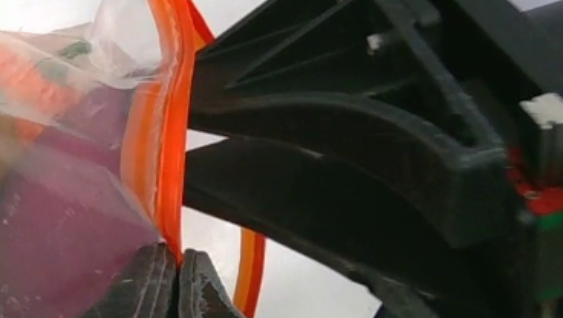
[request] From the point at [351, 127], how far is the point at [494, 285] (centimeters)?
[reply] 5
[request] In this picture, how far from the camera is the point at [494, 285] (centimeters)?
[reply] 15
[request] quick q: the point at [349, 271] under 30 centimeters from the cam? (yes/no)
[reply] yes
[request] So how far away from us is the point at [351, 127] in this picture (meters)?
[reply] 0.15
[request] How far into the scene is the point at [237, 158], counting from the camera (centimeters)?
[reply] 21
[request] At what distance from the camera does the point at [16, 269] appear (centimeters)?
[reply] 16
